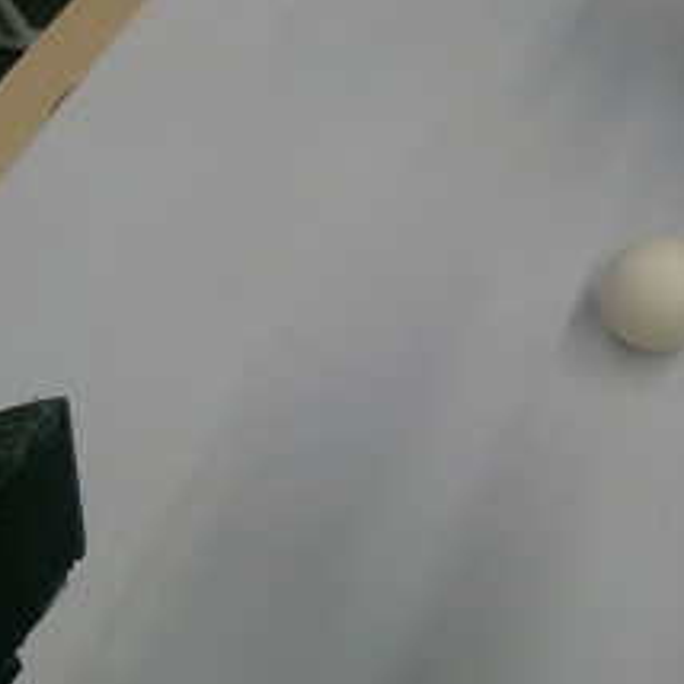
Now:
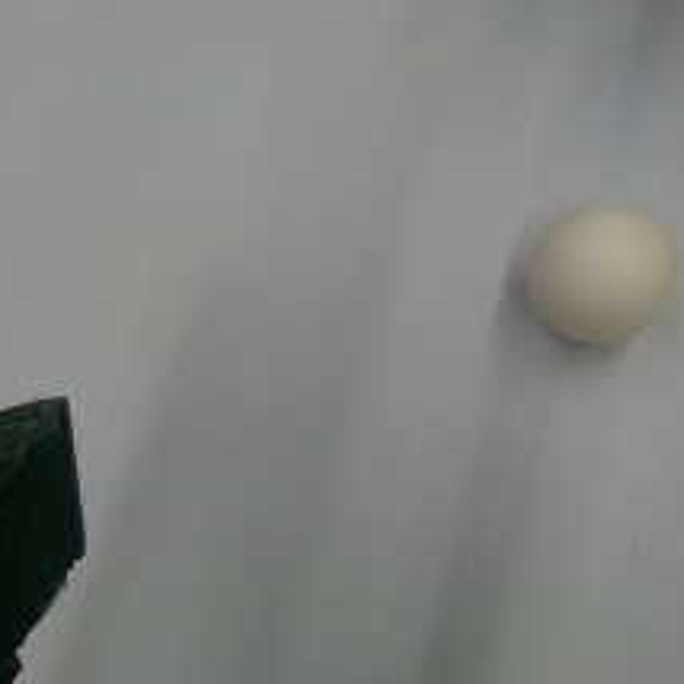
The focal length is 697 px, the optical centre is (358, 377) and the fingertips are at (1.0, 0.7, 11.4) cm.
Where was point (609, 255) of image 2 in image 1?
[667, 275]
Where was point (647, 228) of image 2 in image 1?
out of view
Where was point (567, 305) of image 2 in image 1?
[628, 313]
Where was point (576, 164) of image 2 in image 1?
[648, 218]
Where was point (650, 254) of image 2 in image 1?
out of view
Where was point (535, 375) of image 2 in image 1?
[593, 380]
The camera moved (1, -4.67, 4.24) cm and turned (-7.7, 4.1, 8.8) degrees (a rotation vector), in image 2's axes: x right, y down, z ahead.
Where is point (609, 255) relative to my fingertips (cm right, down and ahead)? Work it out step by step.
Same point in image 1: (667, 275)
Lens distortion: small
Without the rotation = (667, 275) rotated by (7.7, -4.1, -8.8) degrees = (592, 138)
Disparity in y = 138 − 255 = -117 px
Pixels from centre = 138 − 377 = -239 px
Depth = (focal length × move down − pixels from centre × move ahead) ÷ disparity = (697 × (-4.67) − (-239) × 4.24) ÷ (-117) = (-3254.99 − (-1013.36)) ÷ (-117) = -2241.63 ÷ (-117) = 19.2 cm
Right of the camera = (x − centre x) × depth ÷ focal length = (609 − 358) × 19.2 ÷ 697 = 6.9 cm
Down from the camera = (y − centre y) × depth ÷ focal length = (255 − 377) × 19.2 ÷ 697 = -3.4 cm
Offset = (right, down, depth) − fingertips = (6.9, -3.4, 19.2) − (1.0, 0.7, 11.4) = (5.9, -4.1, 7.8) cm
Between the fingers? no
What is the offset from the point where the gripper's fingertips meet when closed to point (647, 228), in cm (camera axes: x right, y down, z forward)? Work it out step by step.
Same point in image 1: out of view, so can't triangulate
Depth ≈ 19.1 cm
Right of the camera = (x − centre x) × depth ÷ focal length = (647 − 358) × 19.1 ÷ 697 = 7.9 cm
Down from the camera = (y − centre y) × depth ÷ focal length = (228 − 377) × 19.1 ÷ 697 = -4.1 cm
Offset = (right, down, depth) − fingertips = (7.9, -4.1, 19.1) − (1.0, 0.7, 11.4) = (6.9, -4.8, 7.7) cm
Between the fingers? no
